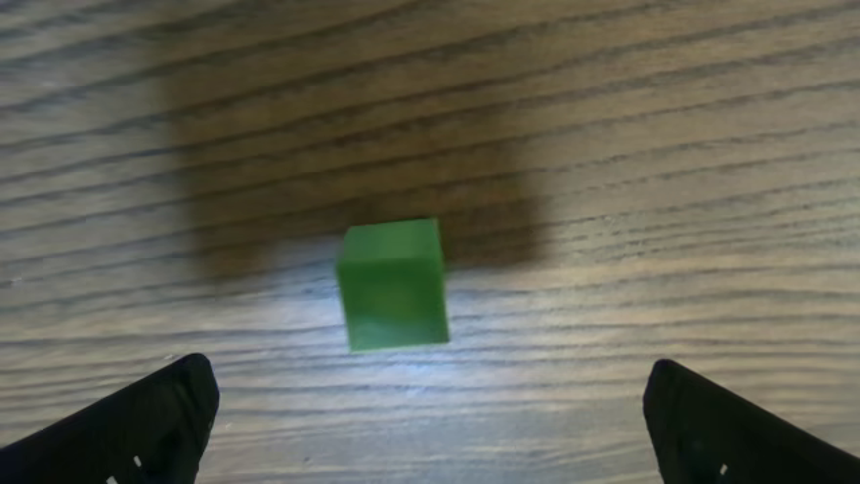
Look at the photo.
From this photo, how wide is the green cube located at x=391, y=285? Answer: approx. 1.0 inches
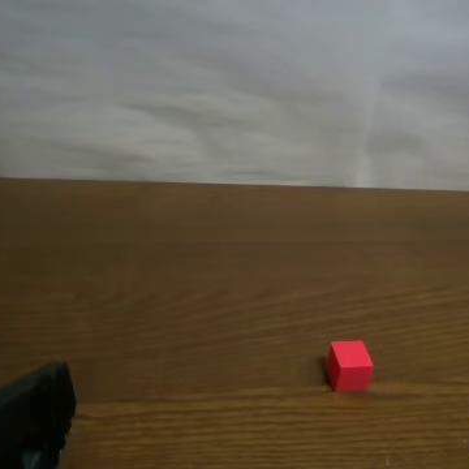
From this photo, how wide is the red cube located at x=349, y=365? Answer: approx. 1.4 inches
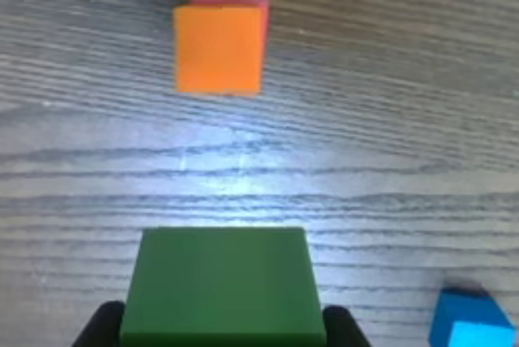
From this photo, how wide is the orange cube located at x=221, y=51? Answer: approx. 1.2 inches
